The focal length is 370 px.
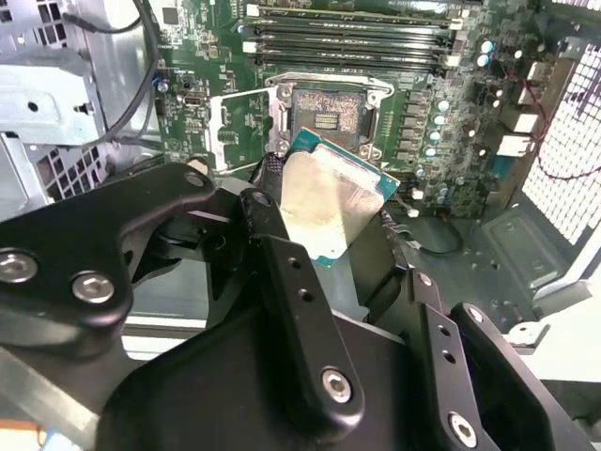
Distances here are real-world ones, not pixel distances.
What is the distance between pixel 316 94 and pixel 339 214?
0.586 feet

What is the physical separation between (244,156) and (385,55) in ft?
0.468

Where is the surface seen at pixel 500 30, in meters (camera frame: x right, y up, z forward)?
(0.148, 0.142, 0.270)

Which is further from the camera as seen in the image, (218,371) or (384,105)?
(384,105)

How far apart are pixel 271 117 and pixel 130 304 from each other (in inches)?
10.62

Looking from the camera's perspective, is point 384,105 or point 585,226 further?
point 384,105

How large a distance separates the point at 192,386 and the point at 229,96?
0.902 feet

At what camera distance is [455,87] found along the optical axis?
0.294 m

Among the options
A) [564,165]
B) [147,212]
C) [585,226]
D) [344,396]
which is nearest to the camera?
[344,396]

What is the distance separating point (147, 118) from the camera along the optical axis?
0.328 meters

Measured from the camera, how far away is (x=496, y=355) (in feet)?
0.322

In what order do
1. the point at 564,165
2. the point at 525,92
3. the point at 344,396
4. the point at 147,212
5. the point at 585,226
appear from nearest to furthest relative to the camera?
the point at 344,396 → the point at 147,212 → the point at 585,226 → the point at 564,165 → the point at 525,92

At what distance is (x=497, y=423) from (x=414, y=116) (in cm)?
26.2

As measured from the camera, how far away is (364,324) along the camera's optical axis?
91 mm

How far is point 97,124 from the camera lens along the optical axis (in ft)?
0.779

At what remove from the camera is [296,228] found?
0.154 metres

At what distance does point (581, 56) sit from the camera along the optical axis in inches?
9.68

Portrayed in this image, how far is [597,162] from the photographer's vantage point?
0.229m

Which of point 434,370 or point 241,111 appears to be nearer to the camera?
point 434,370

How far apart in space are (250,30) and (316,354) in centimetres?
25.2

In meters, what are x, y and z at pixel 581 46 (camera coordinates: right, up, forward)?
(0.188, 0.118, 0.245)

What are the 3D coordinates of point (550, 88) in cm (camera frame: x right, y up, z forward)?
(18.6, 10.0, 27.2)

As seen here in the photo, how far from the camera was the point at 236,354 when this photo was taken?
0.067 meters
